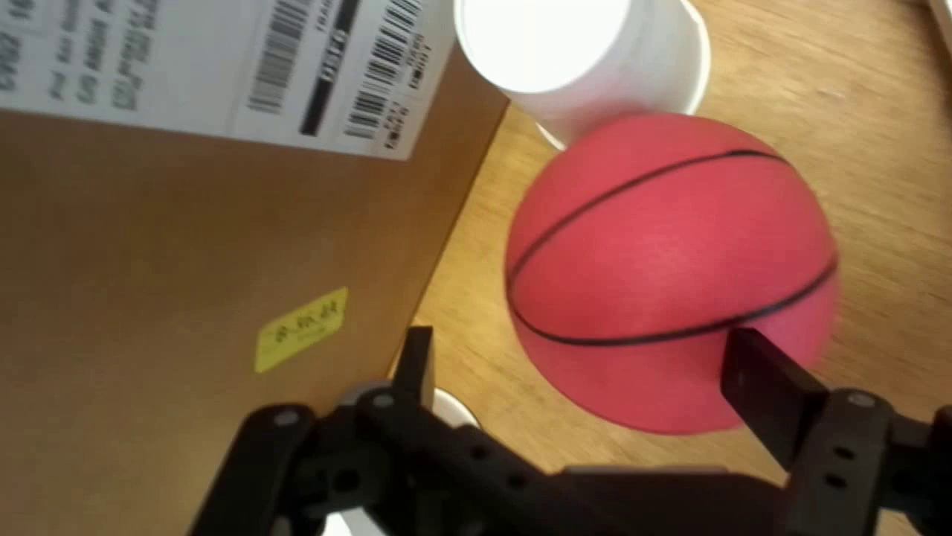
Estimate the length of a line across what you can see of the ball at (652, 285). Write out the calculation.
True size ≈ 10.4 cm
Edges: (543, 374), (795, 170)
Apparent size = √((795 − 543)² + (374 − 170)²) = 324 px
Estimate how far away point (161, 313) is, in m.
0.162
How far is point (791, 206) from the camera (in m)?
0.161
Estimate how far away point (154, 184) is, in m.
0.139
